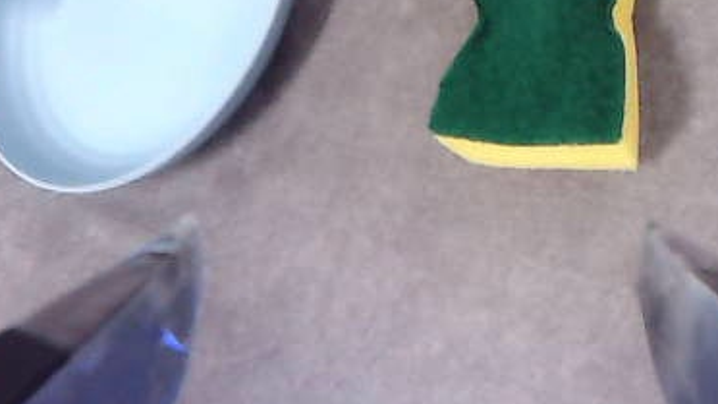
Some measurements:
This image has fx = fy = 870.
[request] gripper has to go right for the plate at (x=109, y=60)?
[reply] No
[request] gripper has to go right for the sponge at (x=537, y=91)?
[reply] Yes
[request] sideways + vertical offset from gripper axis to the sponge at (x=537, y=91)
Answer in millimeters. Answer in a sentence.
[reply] Move the gripper 37 mm to the right and 31 mm down.
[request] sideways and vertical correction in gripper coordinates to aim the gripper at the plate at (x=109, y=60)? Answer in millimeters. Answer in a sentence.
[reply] To center the plate at (x=109, y=60) on the tool axis, the gripper moves 148 mm to the left and 70 mm down.
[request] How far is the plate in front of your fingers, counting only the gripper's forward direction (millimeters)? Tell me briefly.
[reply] The plate: 275 mm.
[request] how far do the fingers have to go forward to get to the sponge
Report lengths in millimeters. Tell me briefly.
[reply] About 141 mm, forward only.
